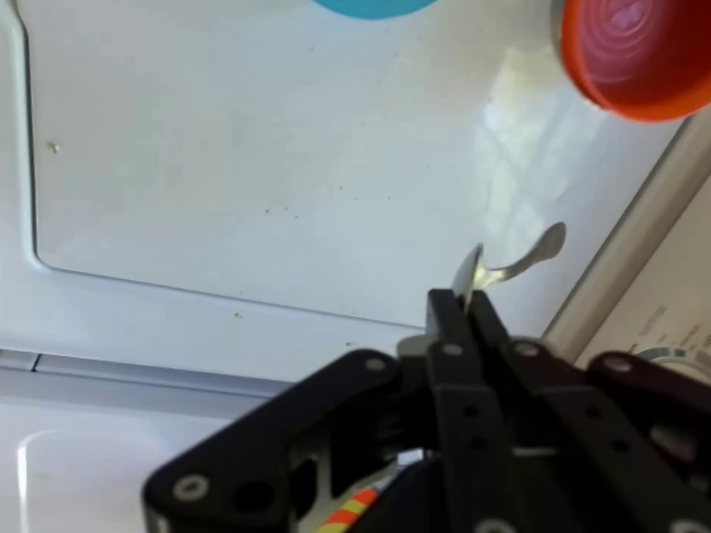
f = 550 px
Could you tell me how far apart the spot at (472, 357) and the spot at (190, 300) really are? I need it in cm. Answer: 36 centimetres.
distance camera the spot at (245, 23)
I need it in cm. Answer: 33 centimetres.
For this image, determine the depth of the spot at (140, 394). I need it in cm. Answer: 53 centimetres.
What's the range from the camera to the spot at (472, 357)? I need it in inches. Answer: 5 inches.
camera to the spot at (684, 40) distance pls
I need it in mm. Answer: 332 millimetres.
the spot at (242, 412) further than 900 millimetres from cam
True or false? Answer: False.
